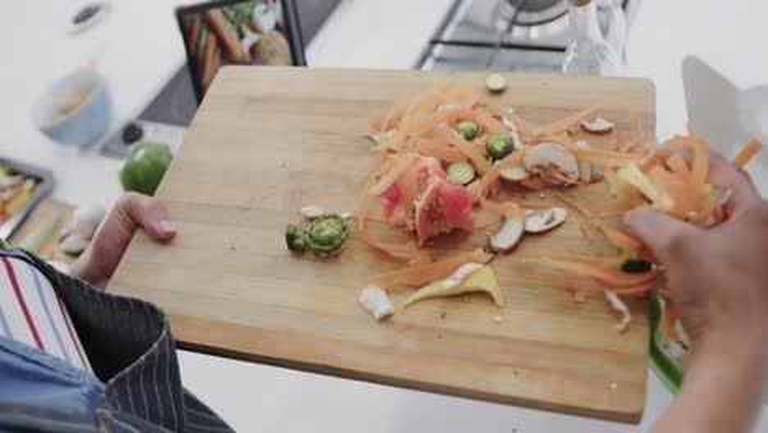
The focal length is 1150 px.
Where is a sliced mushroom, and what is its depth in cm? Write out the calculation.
Pixel: (552, 163)
Opposite edges: (525, 151), (580, 174)
Span in the image = √((580 − 525)² + (174 − 151)²) = 60 px
Physical span ≈ 5.3 cm
Distance from the camera = focal length × physical span / span in the image = 1150 × 5.3 / 60 = 101.6 cm
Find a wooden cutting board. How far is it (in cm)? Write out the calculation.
Pixel: (317, 299)
Opposite edges: (164, 181), (647, 338)
Span in the image = √((647 − 164)² + (338 − 181)²) = 508 px
Physical span ≈ 46.1 cm
Distance from the camera = focal length × physical span / span in the image = 1150 × 46.1 / 508 = 104.4 cm
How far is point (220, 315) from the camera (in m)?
1.03
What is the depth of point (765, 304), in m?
0.88
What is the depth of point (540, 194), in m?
1.05
